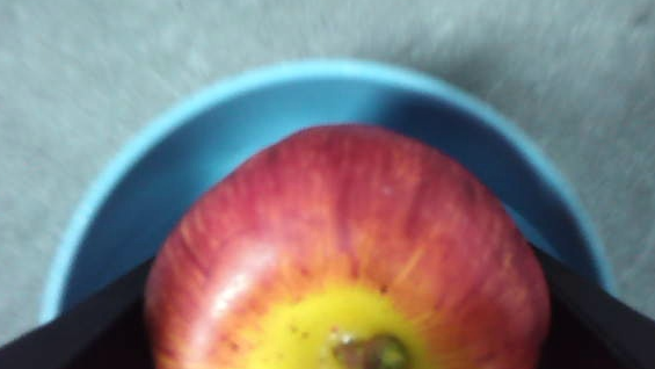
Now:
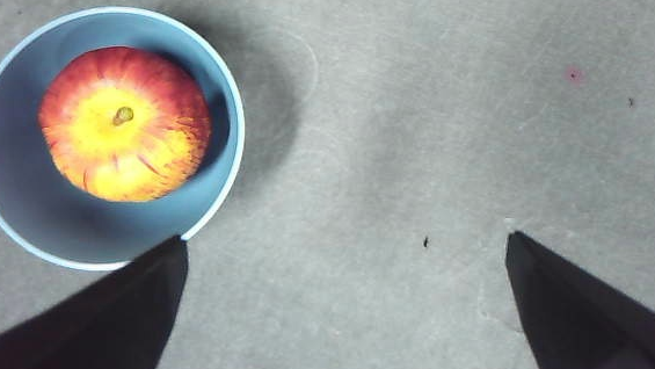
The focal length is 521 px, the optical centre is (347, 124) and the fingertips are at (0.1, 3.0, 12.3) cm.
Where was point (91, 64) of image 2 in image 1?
[312, 180]
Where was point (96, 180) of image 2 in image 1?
out of view
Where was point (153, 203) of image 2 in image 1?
out of view
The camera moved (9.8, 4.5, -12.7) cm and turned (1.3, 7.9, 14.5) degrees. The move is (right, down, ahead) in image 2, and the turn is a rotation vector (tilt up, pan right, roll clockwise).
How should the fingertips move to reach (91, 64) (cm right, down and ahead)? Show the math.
Match in image 1: (312, 180)
Lens distortion: small
Without the rotation = (312, 180) rotated by (-1.3, -7.9, -14.5) degrees = (256, 209)
Shift in x = 256 − 91 = 165 px
Pixels from centre = 256 − 347 = -91 px
Depth = (focal length × move right − pixels from centre × move ahead) ÷ shift = (521 × 9.8 − (-91) × (-12.7)) ÷ 165 = (5105.8 − 1155.7) ÷ 165 = 3950.1 ÷ 165 = 23.9 cm
Right of the camera = (x − centre x) × depth ÷ focal length = (91 − 347) × 23.9 ÷ 521 = -11.7 cm
Down from the camera = (y − centre y) × depth ÷ focal length = (64 − 124) × 23.9 ÷ 521 = -2.8 cm
From the fingertips = (right, down, depth) − fingertips = (-11.7, -2.8, 23.9) − (0.1, 3.0, 12.3) = (-11.8, -5.8, 11.6) cm
Would the fingertips close on that exact spot? no
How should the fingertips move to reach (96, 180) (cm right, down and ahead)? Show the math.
Match in image 1: out of view, so can't triangulate
Estimated depth ≈ 22.7 cm
Right of the camera = (x − centre x) × depth ÷ focal length = (96 − 347) × 22.7 ÷ 521 = -10.9 cm
Down from the camera = (y − centre y) × depth ÷ focal length = (180 − 124) × 22.7 ÷ 521 = 2.4 cm
From the fingertips = (right, down, depth) − fingertips = (-10.9, 2.4, 22.7) − (0.1, 3.0, 12.3) = (-11.0, -0.6, 10.4) cm
Would the fingertips close on that exact spot? no
